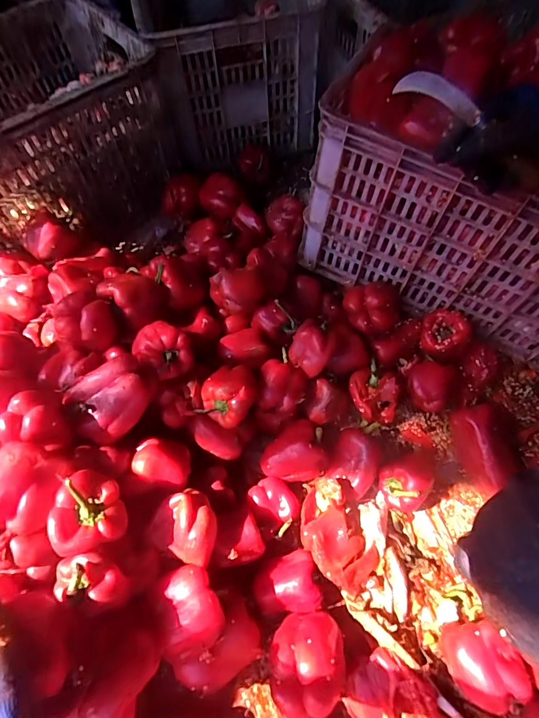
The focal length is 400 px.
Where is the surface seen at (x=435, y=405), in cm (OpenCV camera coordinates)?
(26.9, 7.5, 65.3)

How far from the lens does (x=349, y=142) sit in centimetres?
54.9

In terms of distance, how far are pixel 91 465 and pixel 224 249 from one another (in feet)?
1.375

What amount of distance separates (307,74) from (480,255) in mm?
558

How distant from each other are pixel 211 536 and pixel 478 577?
13.31 inches

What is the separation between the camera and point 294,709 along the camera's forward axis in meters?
0.447

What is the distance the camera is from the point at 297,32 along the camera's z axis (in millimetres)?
779

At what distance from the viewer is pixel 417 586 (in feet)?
1.828

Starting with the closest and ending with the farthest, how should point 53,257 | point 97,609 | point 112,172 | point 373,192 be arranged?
point 97,609
point 373,192
point 53,257
point 112,172

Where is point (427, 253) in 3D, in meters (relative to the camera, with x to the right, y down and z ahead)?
(0.245, -0.164, 0.626)

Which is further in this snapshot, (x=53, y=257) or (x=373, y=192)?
(x=53, y=257)

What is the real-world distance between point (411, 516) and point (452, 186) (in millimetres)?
469

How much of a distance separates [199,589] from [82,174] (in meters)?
0.764

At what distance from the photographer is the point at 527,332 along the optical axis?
0.657 metres

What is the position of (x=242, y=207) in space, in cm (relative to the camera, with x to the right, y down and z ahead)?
(-5.7, -32.0, 85.2)

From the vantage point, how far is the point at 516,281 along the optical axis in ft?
1.928

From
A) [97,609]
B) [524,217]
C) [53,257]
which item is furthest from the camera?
[53,257]

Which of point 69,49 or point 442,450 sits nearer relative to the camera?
point 442,450

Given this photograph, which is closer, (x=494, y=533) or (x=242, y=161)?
(x=494, y=533)

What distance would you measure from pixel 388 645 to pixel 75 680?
0.358 metres

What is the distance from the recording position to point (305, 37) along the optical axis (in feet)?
2.564

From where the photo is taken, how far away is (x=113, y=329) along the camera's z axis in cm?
56.4

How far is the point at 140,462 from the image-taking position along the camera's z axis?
0.520m
